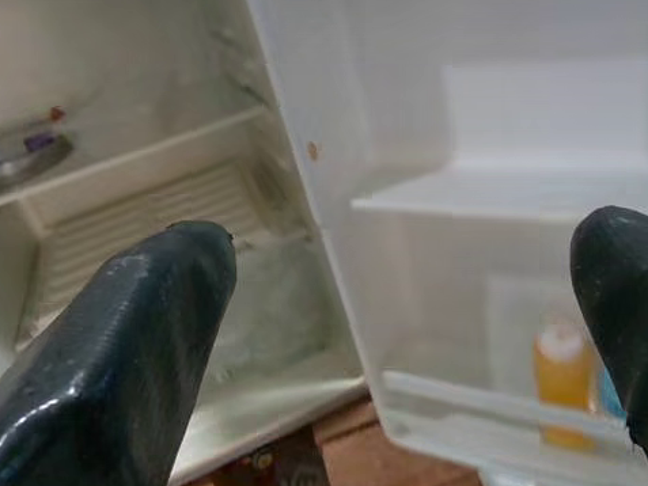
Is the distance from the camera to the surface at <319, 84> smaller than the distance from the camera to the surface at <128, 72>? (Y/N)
Y
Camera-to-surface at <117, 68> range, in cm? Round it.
That's 84 cm.
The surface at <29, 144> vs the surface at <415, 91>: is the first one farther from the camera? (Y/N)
Y
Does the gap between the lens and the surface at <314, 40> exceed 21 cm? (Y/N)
Y
